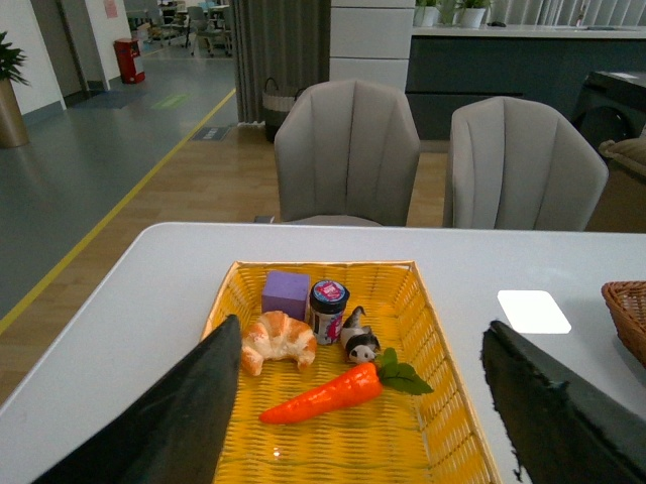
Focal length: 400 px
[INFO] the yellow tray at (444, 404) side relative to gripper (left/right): Right.
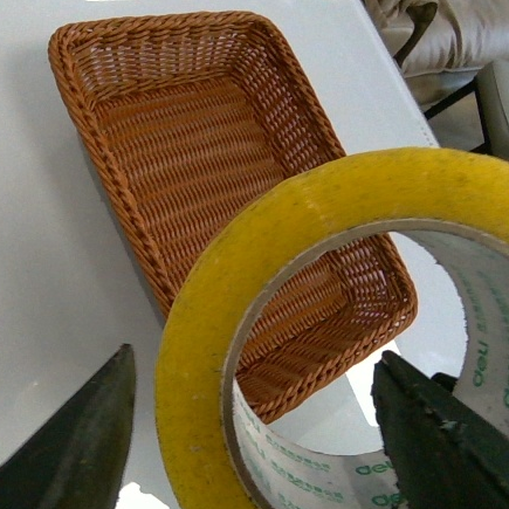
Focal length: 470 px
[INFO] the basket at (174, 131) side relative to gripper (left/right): Left.
